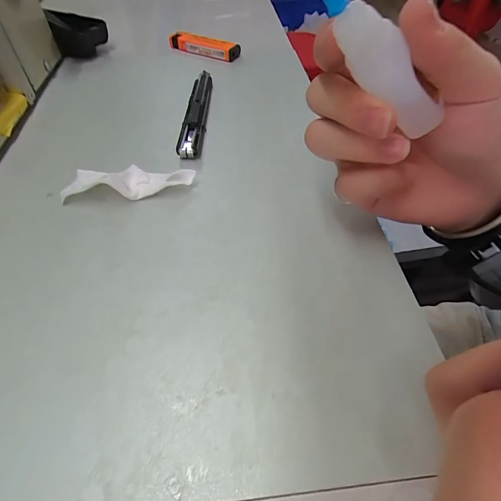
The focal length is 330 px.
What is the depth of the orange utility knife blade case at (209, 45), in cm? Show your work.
Opposite edges: (169, 38), (240, 53)
Actual size across the view ~ 7.9 cm
Size in pixels = sqrt((240 - 169)**2 + (53 - 38)**2) = 73 px
Depth = focal length * actual size / size in pixels = 330 * 7.9 / 73 = 35.7 cm
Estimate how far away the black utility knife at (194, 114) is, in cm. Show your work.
Opposite edges: (204, 69), (186, 158)
Actual size across the view ~ 7.6 cm
Size in pixels = sqrt((204 - 186)**2 + (158 - 69)**2) = 91 px
Depth = focal length * actual size / size in pixels = 330 * 7.6 / 91 = 27.6 cm
